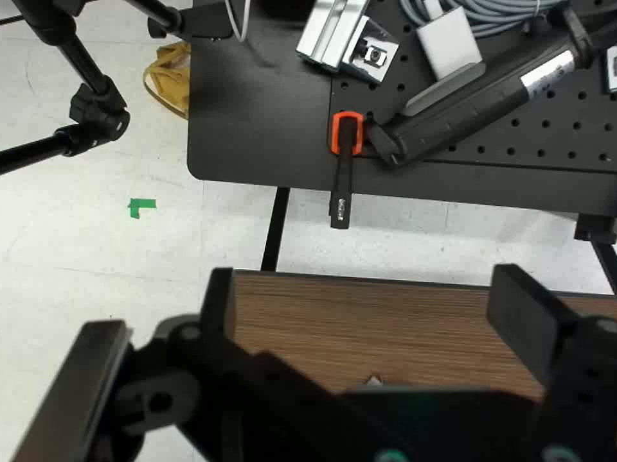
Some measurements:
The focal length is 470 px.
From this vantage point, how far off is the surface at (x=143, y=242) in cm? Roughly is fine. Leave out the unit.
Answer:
128
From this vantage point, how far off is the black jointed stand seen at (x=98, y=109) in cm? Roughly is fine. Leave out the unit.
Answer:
41
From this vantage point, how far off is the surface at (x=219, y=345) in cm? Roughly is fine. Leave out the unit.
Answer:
11
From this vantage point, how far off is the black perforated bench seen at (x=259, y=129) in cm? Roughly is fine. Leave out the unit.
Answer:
48
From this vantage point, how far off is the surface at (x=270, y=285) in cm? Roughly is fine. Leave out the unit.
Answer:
50
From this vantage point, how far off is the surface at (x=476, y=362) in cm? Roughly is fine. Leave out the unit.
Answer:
49
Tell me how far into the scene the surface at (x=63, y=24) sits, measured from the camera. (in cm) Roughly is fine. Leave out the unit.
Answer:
30
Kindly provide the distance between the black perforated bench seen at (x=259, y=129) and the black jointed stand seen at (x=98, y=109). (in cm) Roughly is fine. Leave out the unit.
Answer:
15
